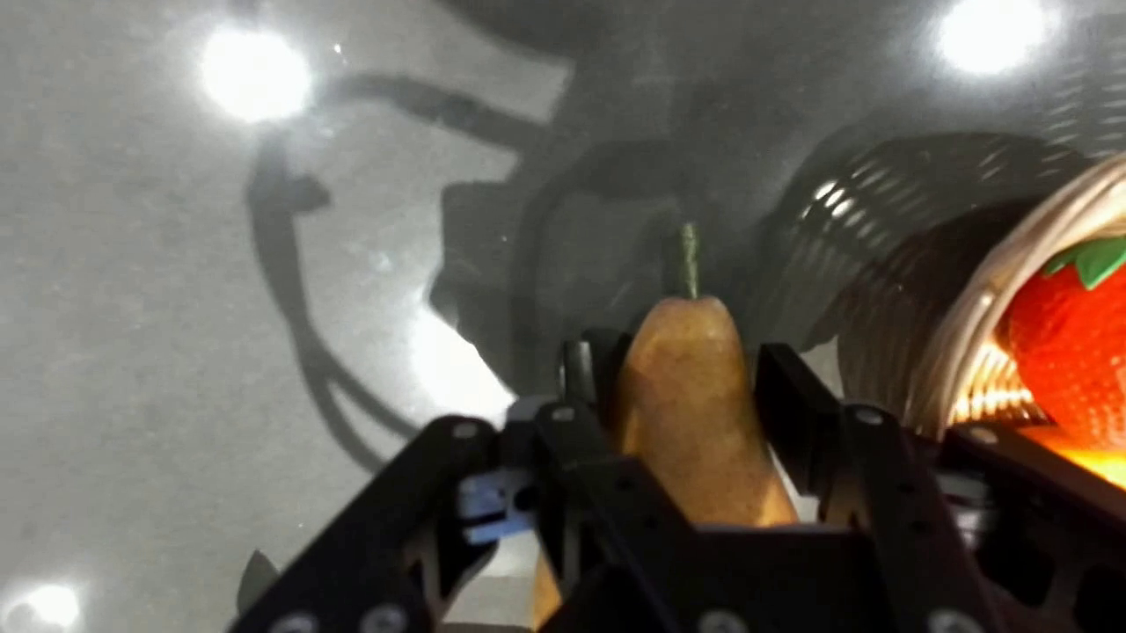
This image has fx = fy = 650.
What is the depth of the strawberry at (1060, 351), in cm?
15.2
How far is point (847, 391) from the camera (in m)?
0.187
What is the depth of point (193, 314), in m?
0.174
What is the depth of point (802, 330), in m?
0.181
